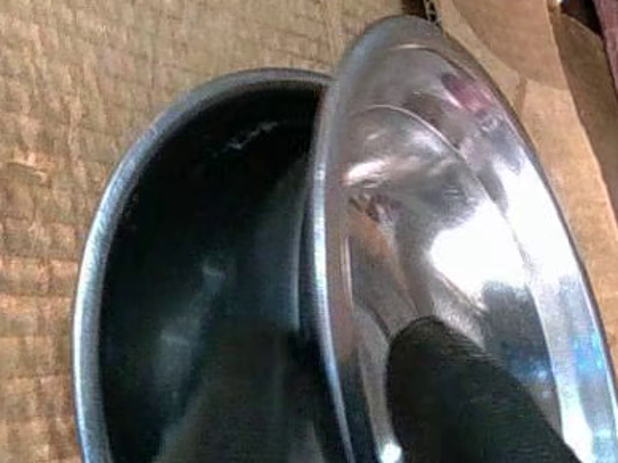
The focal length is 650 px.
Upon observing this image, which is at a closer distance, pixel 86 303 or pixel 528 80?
pixel 86 303

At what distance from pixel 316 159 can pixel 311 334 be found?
0.030 meters

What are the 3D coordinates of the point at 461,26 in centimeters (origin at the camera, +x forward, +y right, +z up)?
(28.2, 6.4, 8.6)

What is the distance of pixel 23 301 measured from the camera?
0.122 metres

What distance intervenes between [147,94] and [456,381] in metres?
0.115

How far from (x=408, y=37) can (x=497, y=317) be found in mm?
103

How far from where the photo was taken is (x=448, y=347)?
0.089 metres

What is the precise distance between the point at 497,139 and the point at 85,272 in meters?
0.134

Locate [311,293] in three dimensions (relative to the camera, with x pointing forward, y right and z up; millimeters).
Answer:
(94, 0, -9)

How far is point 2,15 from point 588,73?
0.359 metres

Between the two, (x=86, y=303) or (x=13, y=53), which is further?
(x=13, y=53)

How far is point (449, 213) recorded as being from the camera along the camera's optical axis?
0.670ft

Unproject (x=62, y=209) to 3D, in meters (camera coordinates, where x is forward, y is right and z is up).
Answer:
(0.135, -0.052, 0.005)

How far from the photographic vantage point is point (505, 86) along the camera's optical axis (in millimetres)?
304

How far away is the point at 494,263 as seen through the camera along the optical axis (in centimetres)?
21.1

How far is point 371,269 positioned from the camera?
0.187 metres

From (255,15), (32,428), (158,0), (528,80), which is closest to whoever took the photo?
(32,428)

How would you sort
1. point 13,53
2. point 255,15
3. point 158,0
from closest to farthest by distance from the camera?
point 13,53
point 158,0
point 255,15

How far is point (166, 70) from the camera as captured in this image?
0.561 ft

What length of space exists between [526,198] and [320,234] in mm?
133

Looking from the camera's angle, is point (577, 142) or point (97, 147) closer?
point (97, 147)

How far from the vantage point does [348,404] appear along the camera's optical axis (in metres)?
0.085

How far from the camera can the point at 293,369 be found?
0.276 ft
